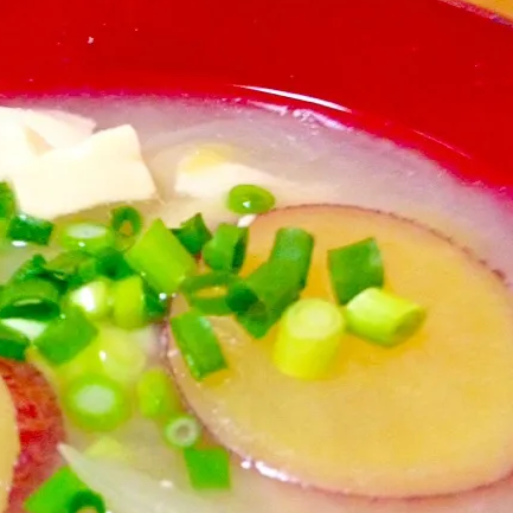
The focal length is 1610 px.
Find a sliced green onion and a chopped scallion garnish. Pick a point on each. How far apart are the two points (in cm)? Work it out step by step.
Sliced green onion: pixel (277, 281), depth ≈ 18.7 cm
Chopped scallion garnish: pixel (383, 316), depth ≈ 18.2 cm
Difference across the image ≈ 1.2 cm
Depth difference = 18.7 - 18.2 = 0.5 cm
Straight-line distance = √(difference across the image² + depth difference²) = √(1.2² + 0.5²) = 1.3 cm
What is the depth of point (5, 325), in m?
0.191
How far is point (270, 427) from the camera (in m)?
0.176
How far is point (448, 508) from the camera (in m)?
0.177
